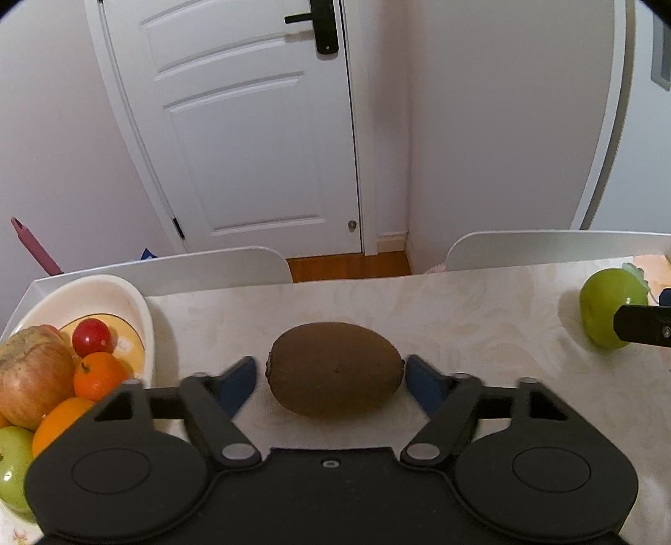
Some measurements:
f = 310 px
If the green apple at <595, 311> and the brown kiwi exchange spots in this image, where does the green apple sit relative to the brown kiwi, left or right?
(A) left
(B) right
A
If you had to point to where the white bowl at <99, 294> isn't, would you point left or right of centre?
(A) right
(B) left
A
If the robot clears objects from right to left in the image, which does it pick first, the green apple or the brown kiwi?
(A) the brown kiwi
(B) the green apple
B
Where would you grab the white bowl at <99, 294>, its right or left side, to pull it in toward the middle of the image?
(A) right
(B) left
A
